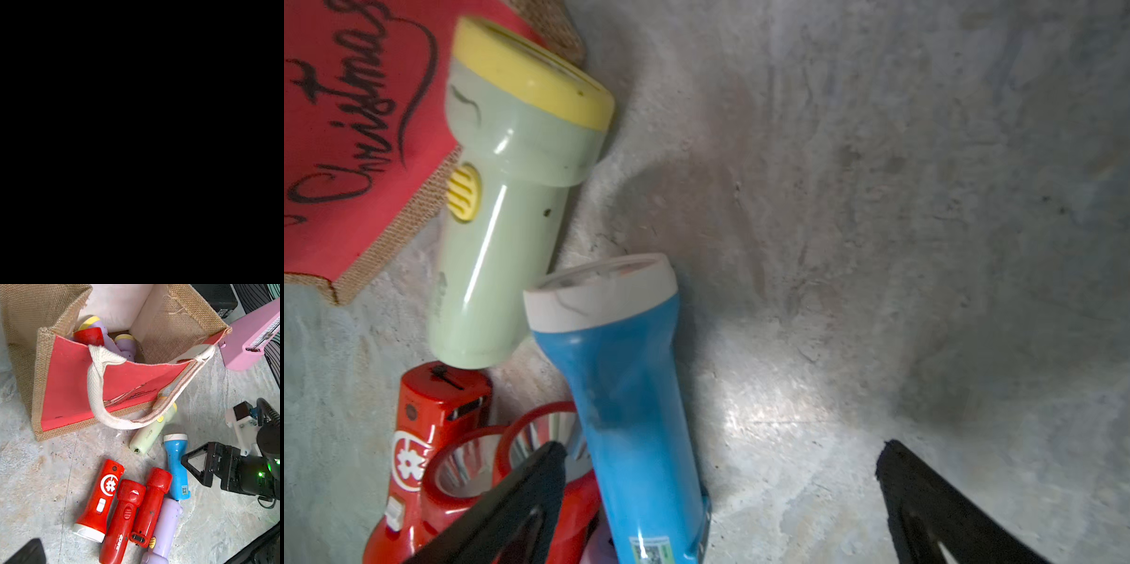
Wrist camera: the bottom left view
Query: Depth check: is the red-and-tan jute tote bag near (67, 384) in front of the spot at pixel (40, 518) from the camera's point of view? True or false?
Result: True.
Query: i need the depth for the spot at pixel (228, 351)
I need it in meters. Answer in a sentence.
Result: The z-distance from the camera to the spot at pixel (228, 351) is 0.616 meters.
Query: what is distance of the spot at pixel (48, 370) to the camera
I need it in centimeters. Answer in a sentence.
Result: The range from the camera to the spot at pixel (48, 370) is 25.2 centimeters.
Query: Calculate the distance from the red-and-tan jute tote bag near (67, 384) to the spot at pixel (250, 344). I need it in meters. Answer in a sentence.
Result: The actual distance between the red-and-tan jute tote bag near (67, 384) and the spot at pixel (250, 344) is close to 0.497 meters.
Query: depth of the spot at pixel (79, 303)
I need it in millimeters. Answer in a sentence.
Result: The z-distance from the camera to the spot at pixel (79, 303) is 244 millimeters.
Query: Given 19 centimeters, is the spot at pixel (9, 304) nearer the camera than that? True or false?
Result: False.
